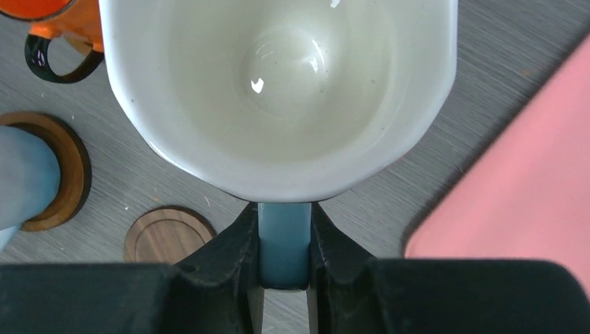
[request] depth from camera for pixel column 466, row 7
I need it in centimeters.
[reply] 27.1 centimetres
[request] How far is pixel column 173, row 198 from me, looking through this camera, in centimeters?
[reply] 30.5 centimetres
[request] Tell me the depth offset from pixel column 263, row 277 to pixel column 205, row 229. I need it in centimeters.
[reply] 19.7 centimetres
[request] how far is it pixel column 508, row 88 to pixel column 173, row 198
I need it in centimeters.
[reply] 29.9 centimetres
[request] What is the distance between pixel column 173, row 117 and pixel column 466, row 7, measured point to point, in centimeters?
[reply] 27.8 centimetres
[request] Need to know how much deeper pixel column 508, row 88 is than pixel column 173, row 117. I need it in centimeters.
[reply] 19.4 centimetres
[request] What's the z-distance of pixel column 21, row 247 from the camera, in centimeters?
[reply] 32.1 centimetres
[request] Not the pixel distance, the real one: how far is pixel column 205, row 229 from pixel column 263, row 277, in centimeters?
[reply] 21.0 centimetres
